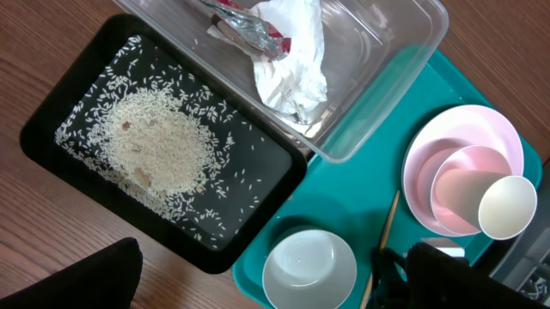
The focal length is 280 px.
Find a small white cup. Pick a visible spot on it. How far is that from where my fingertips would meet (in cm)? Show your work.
Where the fingertips would meet: pixel (273, 254), depth: about 9.5 cm
Small white cup: pixel (310, 267), depth: about 38.9 cm
Forward = object depth - fingertip depth = 38.9 - 9.5 = 29.4 cm
Right of the fingertips: about 4.9 cm
Down from the fingertips: about 12.3 cm
Straight-line distance = sqrt(forward^2 + right^2 + down^2) = sqrt(29.4^2 + 4.9^2 + 12.3^2) = 32.2 cm
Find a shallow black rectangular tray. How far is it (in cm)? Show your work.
Position in the image: (125, 26)
Opposite edges: (66, 73), (262, 227)
Apparent size = sqrt((262 - 66)^2 + (227 - 73)^2) = 249 px
Physical size: about 29.1 cm
Distance from the camera = focal length * physical size / apparent size = 280 * 29.1 / 249 = 32.7 cm
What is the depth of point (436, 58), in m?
0.367
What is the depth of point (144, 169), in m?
0.341
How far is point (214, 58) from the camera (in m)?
0.334
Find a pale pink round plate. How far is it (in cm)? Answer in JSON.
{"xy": [470, 124], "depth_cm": 38.7}
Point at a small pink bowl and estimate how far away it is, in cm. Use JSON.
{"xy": [478, 158], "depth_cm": 36.3}
